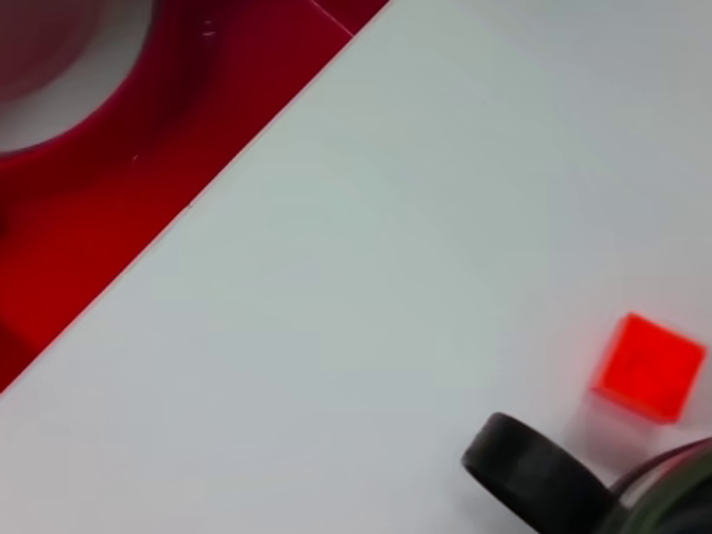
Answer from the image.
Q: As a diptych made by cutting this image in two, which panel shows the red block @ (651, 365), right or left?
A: Right.
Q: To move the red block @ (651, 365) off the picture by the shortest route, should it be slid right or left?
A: Right.
